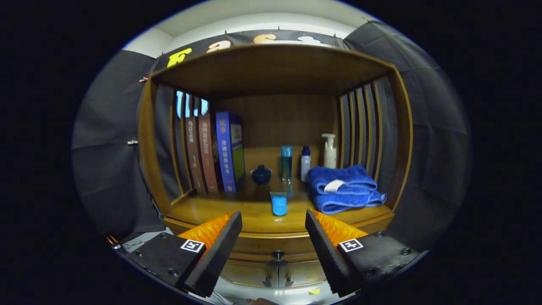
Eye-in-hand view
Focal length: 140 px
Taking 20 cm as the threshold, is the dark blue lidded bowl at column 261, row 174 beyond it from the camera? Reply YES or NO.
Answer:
YES.
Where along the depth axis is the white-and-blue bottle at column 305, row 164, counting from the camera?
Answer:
48.0 cm.
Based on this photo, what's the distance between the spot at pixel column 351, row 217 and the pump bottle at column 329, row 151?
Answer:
27.2 cm.
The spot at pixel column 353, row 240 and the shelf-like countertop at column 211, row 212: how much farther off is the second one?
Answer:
22.5 cm.
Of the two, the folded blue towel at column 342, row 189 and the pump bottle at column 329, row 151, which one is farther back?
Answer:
The pump bottle.
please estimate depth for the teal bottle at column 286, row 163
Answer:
48.4 cm.
